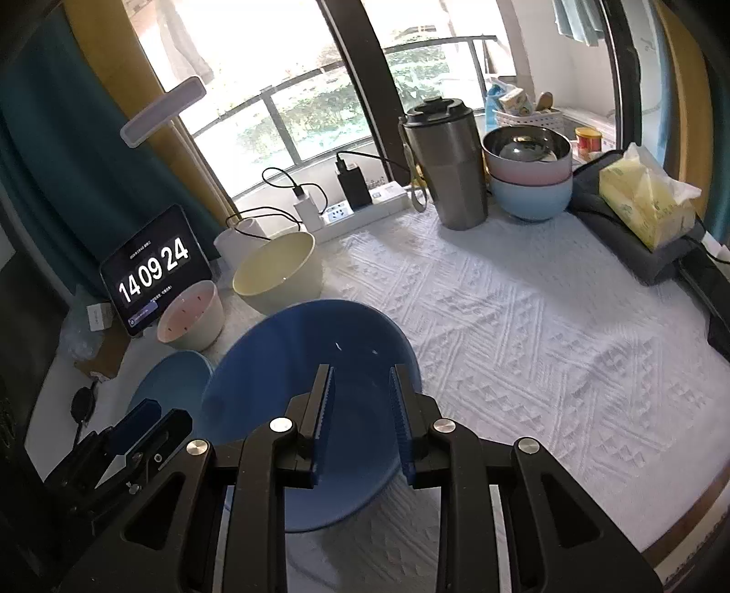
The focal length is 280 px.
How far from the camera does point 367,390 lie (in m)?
0.23

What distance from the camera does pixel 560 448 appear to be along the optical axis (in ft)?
0.47

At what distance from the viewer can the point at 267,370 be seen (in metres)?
0.22

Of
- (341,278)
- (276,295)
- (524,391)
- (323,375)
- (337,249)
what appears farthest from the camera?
(337,249)

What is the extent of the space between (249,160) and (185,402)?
1.90m

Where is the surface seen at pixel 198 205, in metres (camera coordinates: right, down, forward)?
(-0.305, -0.174, 0.444)

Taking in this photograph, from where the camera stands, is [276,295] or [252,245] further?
[252,245]

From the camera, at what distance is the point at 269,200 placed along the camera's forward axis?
72.73 inches

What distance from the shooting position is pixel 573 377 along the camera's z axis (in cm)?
17.3

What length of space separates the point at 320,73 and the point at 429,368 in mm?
1916

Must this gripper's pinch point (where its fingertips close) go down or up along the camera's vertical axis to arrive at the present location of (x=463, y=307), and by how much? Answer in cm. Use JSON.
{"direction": "up", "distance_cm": 2.8}

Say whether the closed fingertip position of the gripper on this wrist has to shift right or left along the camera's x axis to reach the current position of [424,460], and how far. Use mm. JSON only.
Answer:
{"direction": "right", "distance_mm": 17}

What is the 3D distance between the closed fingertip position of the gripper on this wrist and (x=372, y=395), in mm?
105

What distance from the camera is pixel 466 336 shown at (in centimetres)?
24.5

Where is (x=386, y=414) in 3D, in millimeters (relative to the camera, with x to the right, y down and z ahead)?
(21, 93, 211)

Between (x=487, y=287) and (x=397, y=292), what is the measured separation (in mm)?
100

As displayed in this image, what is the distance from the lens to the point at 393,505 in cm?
16.4

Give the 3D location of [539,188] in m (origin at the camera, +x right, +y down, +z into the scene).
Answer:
(0.199, -0.123, 0.251)

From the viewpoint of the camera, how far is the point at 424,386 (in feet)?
0.74

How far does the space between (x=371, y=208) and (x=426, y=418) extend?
1.283 feet

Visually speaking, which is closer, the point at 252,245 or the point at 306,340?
the point at 306,340

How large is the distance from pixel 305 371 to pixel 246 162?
6.441 feet

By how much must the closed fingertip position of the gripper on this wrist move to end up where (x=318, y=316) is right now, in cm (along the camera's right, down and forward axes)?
(-3.5, -2.2, 9.2)

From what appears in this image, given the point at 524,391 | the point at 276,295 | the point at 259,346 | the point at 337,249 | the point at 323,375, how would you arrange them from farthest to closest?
the point at 337,249 > the point at 276,295 > the point at 259,346 > the point at 524,391 > the point at 323,375

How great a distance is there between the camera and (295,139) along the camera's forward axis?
167.8 centimetres

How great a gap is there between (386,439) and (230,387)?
130mm

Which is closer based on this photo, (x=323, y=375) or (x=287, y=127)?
(x=323, y=375)
